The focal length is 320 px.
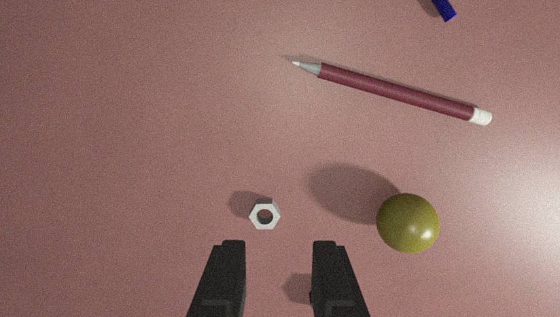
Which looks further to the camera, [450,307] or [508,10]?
[450,307]

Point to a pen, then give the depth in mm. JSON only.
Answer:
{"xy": [397, 92], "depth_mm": 201}

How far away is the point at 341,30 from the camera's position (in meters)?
0.200

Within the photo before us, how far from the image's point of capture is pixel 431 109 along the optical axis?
205mm

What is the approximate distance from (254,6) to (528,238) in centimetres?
25.8

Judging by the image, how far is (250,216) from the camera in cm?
22.4

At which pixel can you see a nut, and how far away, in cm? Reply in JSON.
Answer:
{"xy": [263, 221], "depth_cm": 23.0}

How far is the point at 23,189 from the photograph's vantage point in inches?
9.07

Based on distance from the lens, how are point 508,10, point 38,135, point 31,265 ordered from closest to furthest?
point 508,10
point 38,135
point 31,265

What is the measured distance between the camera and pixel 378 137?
8.60 inches

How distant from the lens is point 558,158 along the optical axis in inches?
8.73

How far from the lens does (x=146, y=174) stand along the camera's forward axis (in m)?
0.227

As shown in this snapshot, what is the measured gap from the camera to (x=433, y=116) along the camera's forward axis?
214mm

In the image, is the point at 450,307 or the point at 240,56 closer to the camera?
the point at 240,56

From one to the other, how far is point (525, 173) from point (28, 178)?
1.160 feet

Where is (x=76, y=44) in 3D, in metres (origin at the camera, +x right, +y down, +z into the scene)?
(-0.129, -0.072, 0.203)

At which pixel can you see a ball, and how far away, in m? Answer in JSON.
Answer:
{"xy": [408, 223], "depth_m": 0.195}

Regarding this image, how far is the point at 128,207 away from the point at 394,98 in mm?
201

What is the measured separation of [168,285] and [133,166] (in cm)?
9.9

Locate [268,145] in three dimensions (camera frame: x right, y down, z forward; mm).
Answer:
(-8, -9, 221)
